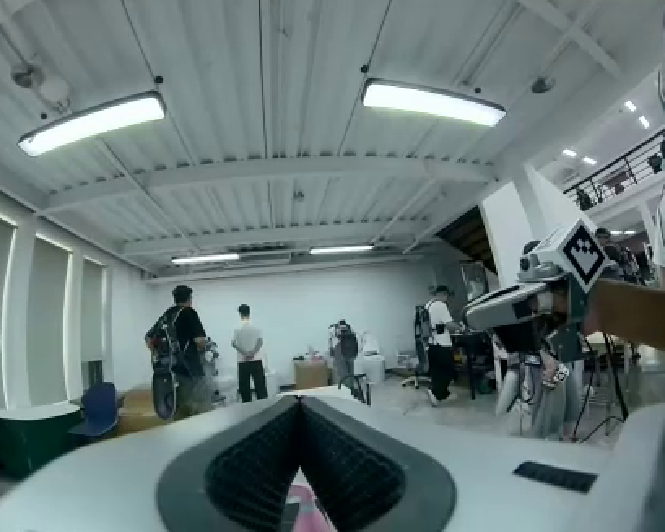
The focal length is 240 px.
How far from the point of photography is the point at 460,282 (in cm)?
421.0

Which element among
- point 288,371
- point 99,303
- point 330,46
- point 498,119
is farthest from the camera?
point 288,371

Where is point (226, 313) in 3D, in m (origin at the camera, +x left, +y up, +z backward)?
(2.126, -0.956, -4.617)

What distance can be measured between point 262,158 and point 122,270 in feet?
12.103

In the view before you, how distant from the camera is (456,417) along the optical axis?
2.535m

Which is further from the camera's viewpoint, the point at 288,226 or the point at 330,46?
the point at 288,226

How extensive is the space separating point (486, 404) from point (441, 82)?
351.1 cm

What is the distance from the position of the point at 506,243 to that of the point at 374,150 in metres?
2.318

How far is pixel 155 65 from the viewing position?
1.104 meters

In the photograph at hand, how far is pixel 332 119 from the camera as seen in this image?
1992 mm

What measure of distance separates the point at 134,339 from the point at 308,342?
11.510 feet

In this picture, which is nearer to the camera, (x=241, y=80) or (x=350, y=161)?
(x=241, y=80)

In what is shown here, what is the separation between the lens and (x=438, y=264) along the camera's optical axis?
5.286 m

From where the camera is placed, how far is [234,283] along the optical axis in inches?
186.23

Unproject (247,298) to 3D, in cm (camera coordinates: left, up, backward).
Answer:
(170.1, -65.8, -473.0)

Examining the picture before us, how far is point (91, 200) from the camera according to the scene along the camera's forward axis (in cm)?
187.0

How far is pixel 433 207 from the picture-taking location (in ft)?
13.633

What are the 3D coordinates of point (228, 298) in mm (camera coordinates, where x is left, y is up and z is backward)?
(2103, -659, -4667)

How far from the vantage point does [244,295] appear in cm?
472.9

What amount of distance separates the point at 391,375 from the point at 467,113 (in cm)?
491.1

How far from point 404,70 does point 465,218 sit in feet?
11.297

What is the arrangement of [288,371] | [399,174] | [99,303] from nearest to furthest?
[399,174] → [99,303] → [288,371]
